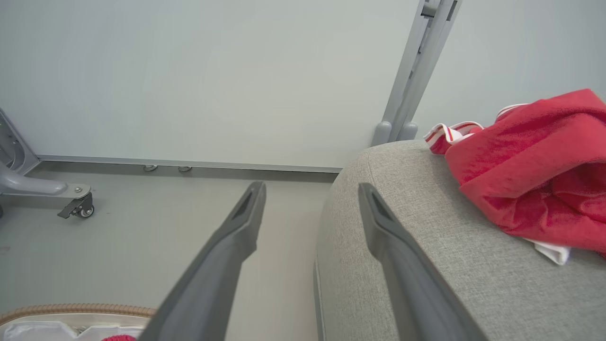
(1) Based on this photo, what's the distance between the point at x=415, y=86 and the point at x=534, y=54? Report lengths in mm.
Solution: 254 millimetres
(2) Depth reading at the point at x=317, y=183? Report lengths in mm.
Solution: 732 millimetres
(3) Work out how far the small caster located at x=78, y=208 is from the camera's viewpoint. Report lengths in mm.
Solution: 539 millimetres
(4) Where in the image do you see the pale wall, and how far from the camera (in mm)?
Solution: x=189, y=71, 489 millimetres
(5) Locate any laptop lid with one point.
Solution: I can't tell, because I don't see any laptop lid.
